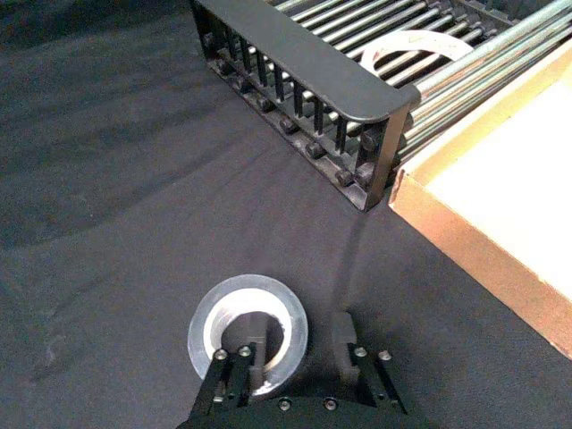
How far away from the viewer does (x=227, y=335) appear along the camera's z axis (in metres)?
0.189

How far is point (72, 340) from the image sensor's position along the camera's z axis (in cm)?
19.9

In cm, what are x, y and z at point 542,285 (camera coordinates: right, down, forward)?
(11.9, 3.1, 16.3)

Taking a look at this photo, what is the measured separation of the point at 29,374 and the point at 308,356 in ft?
0.500

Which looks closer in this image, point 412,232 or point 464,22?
point 412,232

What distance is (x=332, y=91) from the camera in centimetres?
16.7

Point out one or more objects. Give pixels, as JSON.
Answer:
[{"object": "silver tape", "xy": [248, 327]}]

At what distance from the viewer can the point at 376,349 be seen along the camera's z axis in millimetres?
184

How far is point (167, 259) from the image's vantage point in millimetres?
222

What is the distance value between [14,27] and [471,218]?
0.508 meters

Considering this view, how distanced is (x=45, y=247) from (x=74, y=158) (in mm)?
80

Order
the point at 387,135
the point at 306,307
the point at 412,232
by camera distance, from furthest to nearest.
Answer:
the point at 412,232 → the point at 306,307 → the point at 387,135

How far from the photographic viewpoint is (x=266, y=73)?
29.1 cm

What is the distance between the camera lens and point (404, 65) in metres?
0.301

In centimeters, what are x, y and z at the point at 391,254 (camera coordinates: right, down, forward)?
(6.3, 2.1, 21.3)

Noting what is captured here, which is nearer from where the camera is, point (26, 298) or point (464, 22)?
point (26, 298)

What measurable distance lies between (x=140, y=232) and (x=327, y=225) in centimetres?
12.4

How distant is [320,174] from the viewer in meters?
0.251
